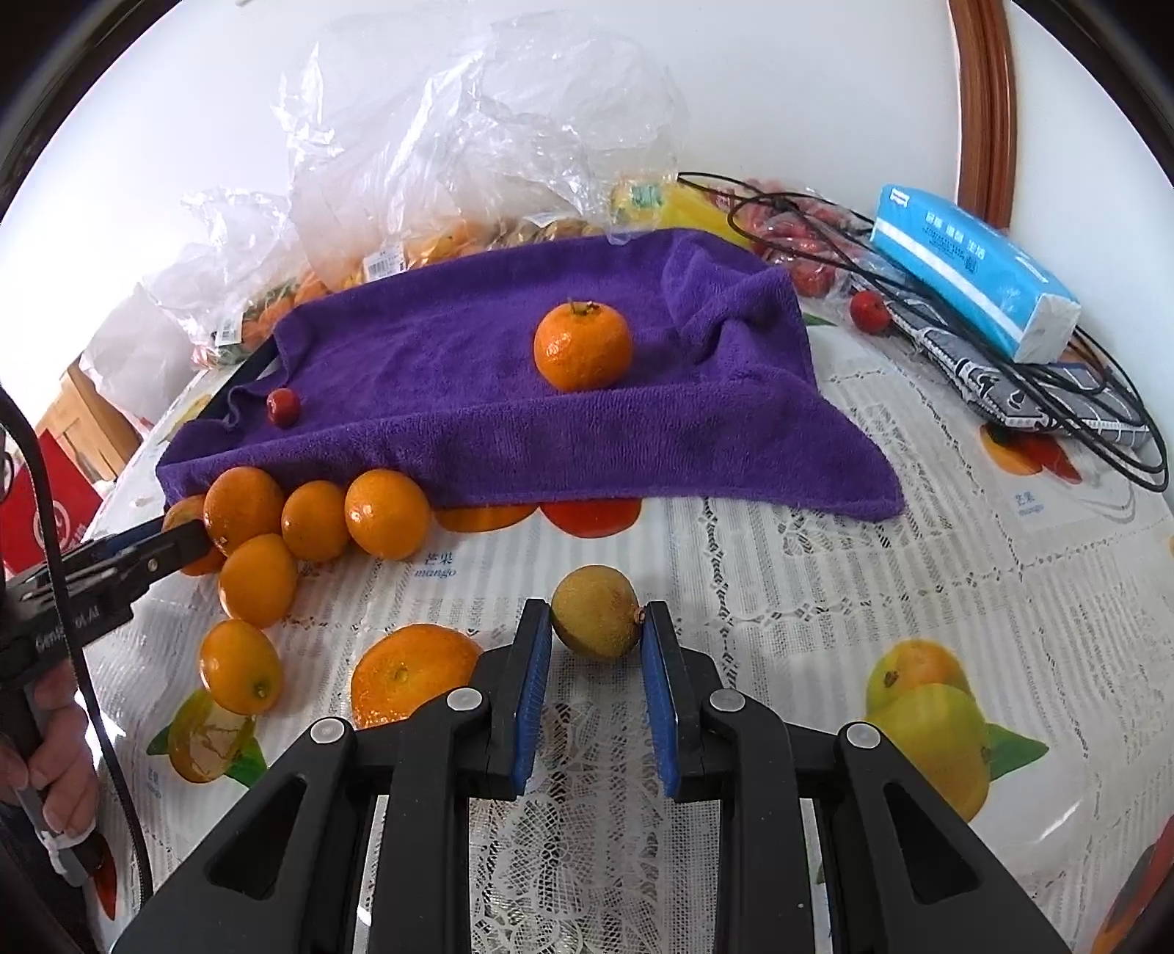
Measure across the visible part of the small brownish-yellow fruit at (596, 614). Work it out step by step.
Actual size ~ 2.4 cm
Edge pixels: (596, 565), (596, 659)
Apparent size = 659 - 565 = 94 px
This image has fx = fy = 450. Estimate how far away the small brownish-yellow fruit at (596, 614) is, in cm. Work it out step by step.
Distance = focal length * actual size / apparent size = 450 * 2.4 / 94 = 11.5 cm
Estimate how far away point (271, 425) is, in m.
0.239
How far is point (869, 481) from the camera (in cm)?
14.3
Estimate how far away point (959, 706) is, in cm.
9.3
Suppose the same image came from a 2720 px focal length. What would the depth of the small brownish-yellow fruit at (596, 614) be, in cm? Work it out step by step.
Distance = focal length * actual size / apparent size = 2720 * 2.4 / 94 = 69.4 cm
